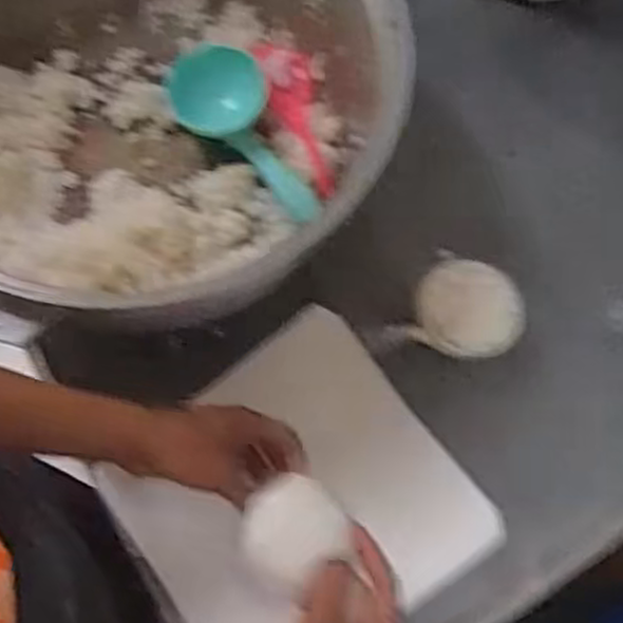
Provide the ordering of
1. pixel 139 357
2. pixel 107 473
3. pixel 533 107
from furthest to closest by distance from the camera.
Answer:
pixel 533 107 > pixel 139 357 > pixel 107 473

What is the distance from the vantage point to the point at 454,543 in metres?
0.750

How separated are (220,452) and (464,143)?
20.04 inches

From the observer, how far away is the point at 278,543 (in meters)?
0.574

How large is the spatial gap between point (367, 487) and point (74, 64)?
0.524 m

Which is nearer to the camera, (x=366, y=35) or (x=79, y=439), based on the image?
(x=79, y=439)

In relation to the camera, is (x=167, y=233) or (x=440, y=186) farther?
(x=440, y=186)

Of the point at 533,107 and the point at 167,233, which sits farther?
the point at 533,107

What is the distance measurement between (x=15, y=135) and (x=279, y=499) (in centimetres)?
45.1

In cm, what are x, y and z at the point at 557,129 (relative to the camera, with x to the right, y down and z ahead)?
(26.9, -20.1, 92.2)

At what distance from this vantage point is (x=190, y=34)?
2.939 ft

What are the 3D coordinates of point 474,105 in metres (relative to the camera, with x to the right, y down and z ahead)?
(0.180, -0.230, 0.919)

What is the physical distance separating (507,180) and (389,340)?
28.0 cm

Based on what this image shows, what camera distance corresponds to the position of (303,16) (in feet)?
2.689

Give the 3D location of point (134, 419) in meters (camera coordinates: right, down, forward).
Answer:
(-0.127, 0.078, 0.584)

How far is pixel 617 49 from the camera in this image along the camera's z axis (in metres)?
0.963

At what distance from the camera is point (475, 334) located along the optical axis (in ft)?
2.513

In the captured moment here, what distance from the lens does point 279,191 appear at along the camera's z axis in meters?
0.795

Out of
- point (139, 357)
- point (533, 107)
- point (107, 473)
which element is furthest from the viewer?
point (533, 107)

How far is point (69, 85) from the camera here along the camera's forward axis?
834 mm

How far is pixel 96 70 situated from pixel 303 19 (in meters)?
0.225

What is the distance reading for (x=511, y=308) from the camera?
2.499ft

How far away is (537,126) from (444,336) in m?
0.301
